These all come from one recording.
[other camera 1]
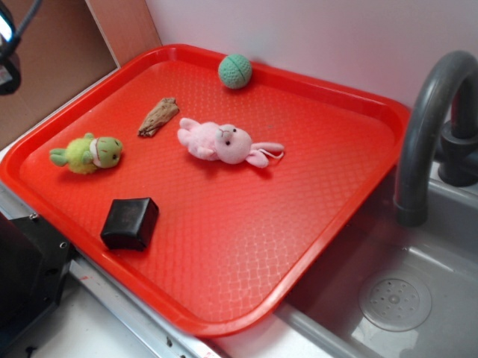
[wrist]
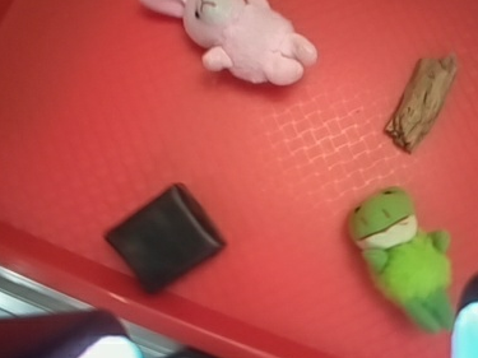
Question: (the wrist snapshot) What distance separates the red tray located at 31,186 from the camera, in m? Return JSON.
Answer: {"result_m": 0.249}

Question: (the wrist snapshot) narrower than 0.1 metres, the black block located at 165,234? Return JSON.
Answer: {"result": true}

